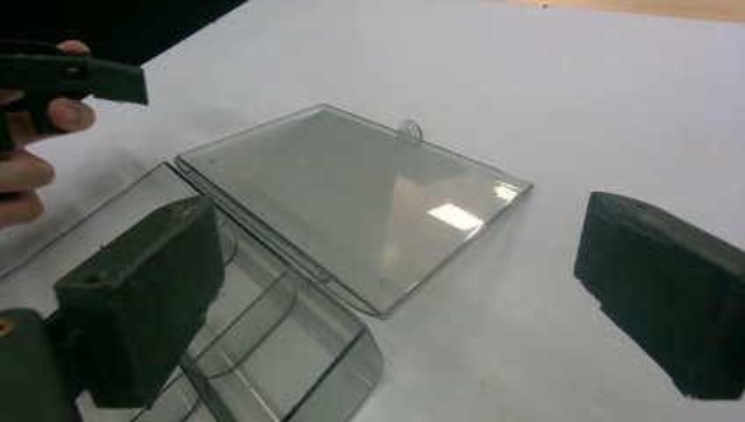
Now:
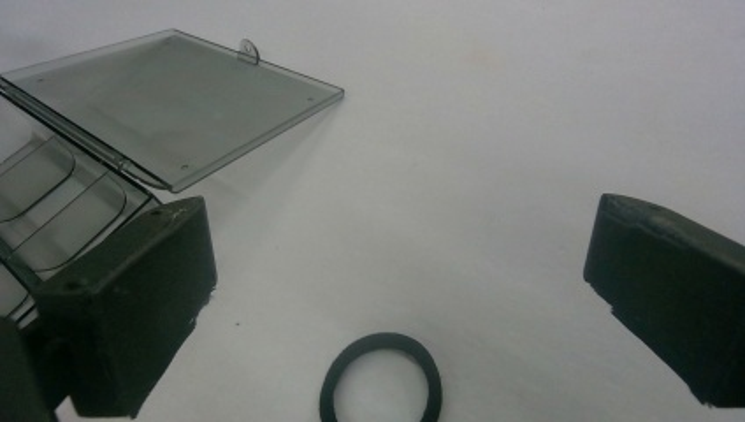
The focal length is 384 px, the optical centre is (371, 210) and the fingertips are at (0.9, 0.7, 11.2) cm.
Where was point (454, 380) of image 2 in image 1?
out of view
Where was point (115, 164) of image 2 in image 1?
[312, 276]
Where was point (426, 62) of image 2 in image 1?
[628, 153]
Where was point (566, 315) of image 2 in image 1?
out of view
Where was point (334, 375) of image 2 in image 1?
out of view
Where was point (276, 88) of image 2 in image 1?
[448, 176]
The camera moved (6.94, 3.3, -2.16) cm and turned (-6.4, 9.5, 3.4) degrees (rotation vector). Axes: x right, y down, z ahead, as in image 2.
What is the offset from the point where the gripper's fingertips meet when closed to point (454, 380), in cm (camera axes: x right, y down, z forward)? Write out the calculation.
Same point in image 1: out of view, so can't triangulate
Estimated depth ≈ 14.3 cm
Right of the camera = (x - centre x) × depth / focal length = (454 - 371) × 14.3 / 384 = 3.1 cm
Down from the camera = (y - centre y) × depth / focal length = (380 - 210) × 14.3 / 384 = 6.3 cm
From the fingertips = (right, down, depth) - fingertips = (3.1, 6.3, 14.3) - (0.9, 0.7, 11.2) = (2.2, 5.6, 3.1) cm
If I closed now, would that point be between the fingertips? no
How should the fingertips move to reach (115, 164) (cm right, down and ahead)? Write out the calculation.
Same point in image 1: (312, 276)
Lens distortion: small
With the camera's turn undone = (312, 276) rotated by (6.4, -9.5, -3.4) degrees = (249, 240)
Shift in x = 249 - 115 = 134 px
Pixels from centre = 249 - 371 = -122 px
Depth = (focal length × move right - pixels from centre × move ahead) / shift = (384 × 6.94 - (-122) × (-2.16)) / 134 = (2664.96 - 263.52) / 134 = 2401.44 / 134 = 17.9 cm
Right of the camera ≈ -12.1 cm
Down from the camera ≈ -2.2 cm
From the fingertips = (right, down, depth) - fingertips = (-12.1, -2.2, 17.9) - (0.9, 0.7, 11.2) = (-13.0, -2.9, 6.7) cm
If I closed now, would that point be between the fingertips? no
